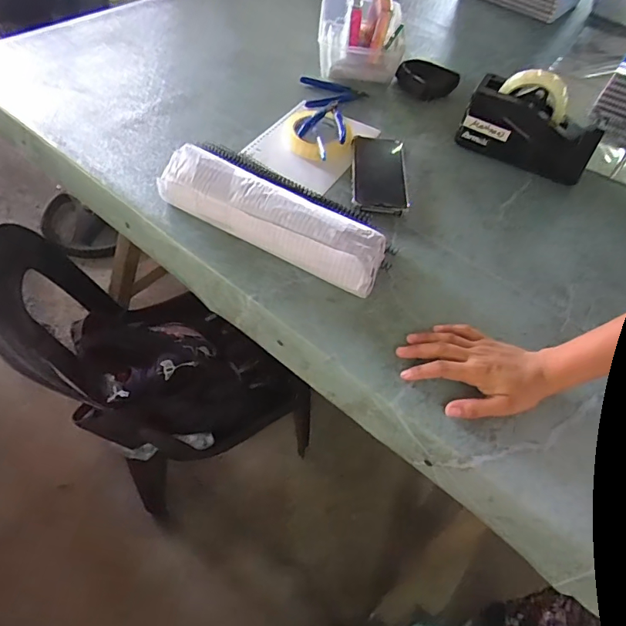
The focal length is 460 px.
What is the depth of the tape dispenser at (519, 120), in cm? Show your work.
Endpoints: (471, 96), (598, 143)
Real size ≈ 21.0 cm
Apparent size = √((598 − 471)² + (143 − 96)²) = 135 px
Distance = focal length × real size ÷ apparent size = 460 × 21.0 ÷ 135 = 71.6 cm
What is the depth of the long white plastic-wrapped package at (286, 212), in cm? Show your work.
Endpoints: (164, 169), (378, 269)
Real size ≈ 28.6 cm
Apparent size = √((378 − 164)² + (269 − 169)²) = 236 px
Distance = focal length × real size ÷ apparent size = 460 × 28.6 ÷ 236 = 55.7 cm
